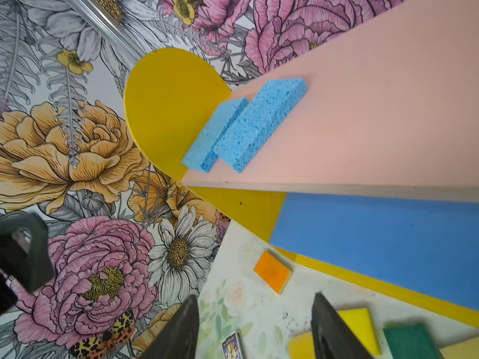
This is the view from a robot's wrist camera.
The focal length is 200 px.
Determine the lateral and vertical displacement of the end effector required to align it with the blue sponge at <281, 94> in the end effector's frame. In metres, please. right by 0.034 metres, up by 0.076 metres
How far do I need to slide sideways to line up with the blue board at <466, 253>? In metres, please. right by 0.295 metres
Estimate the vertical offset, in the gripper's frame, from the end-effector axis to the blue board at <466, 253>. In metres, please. down by 0.109 metres
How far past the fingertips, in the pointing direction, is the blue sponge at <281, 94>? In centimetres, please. 19.3 centimetres
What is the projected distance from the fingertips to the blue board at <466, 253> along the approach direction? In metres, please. 0.145 metres
